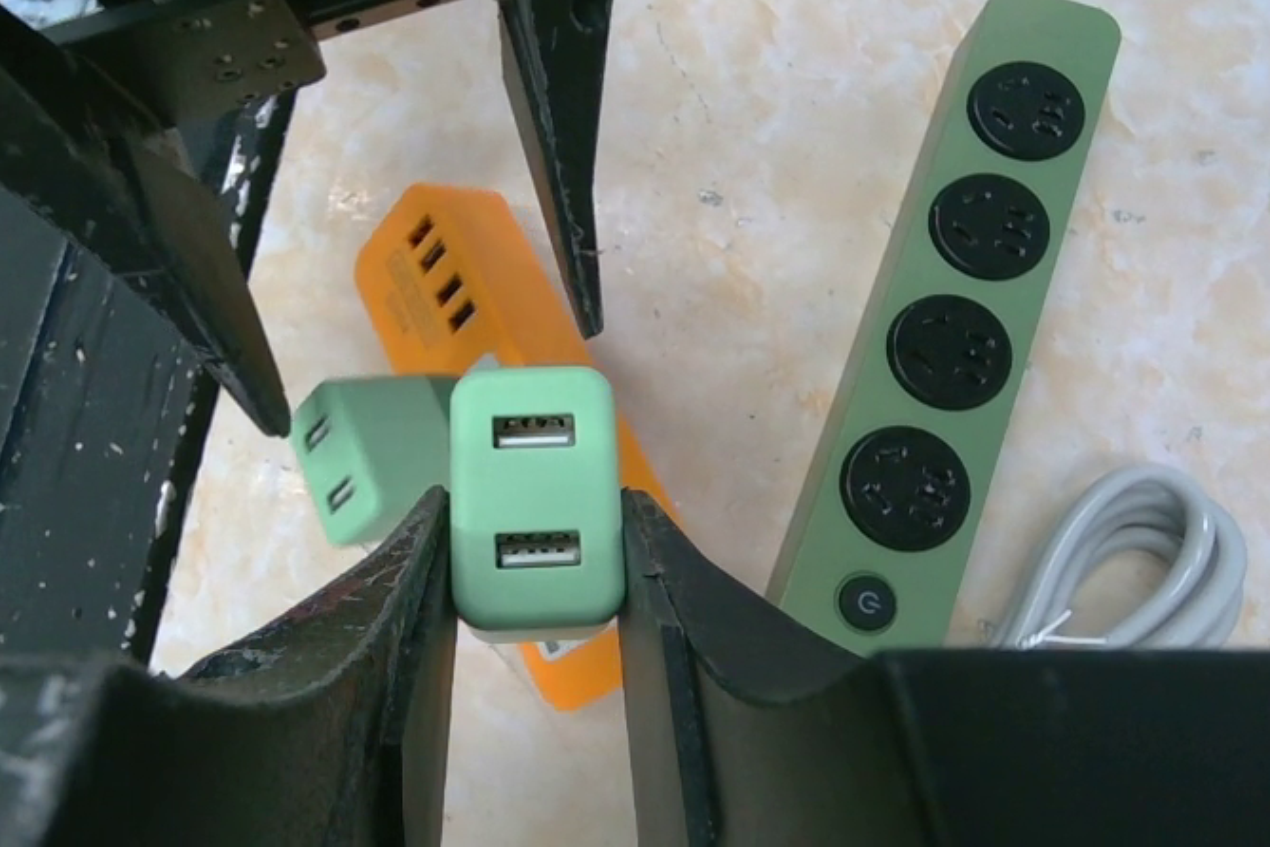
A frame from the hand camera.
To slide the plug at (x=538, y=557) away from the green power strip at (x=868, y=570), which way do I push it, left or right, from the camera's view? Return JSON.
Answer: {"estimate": "left"}
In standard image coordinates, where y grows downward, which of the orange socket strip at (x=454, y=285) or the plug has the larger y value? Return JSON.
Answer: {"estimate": "the plug"}
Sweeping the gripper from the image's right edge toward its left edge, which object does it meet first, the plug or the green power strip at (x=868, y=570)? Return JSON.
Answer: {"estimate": "the green power strip"}
